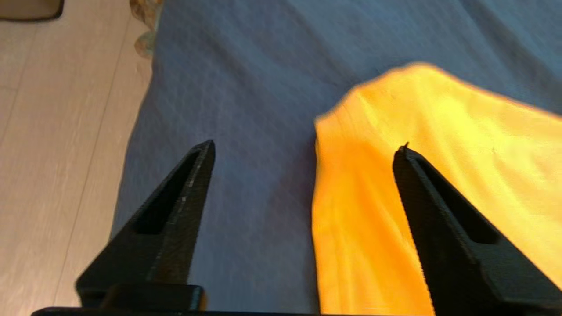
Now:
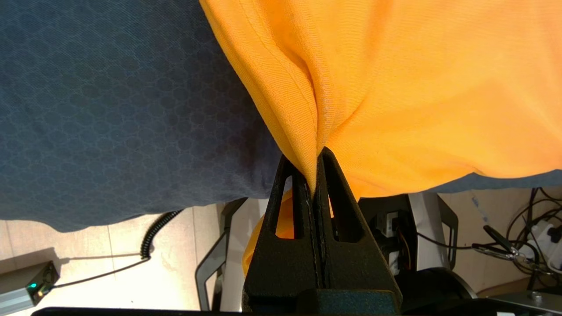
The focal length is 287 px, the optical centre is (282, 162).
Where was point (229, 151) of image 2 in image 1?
out of view
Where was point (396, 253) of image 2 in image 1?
out of view
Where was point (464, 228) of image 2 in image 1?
out of view
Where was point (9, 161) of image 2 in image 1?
out of view
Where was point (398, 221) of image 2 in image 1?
out of view
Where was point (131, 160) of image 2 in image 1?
out of view
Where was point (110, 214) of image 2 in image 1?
out of view
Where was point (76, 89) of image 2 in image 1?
out of view
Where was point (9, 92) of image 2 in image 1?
out of view
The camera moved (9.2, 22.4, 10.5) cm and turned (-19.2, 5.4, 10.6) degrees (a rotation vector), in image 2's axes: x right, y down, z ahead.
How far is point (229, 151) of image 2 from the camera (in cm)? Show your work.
Match in image 1: out of view, so can't triangulate
Depth by eye ≈ 16.1 cm
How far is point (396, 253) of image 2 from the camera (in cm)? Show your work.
Match in image 1: out of view, so can't triangulate
Depth by eye ≈ 70.4 cm
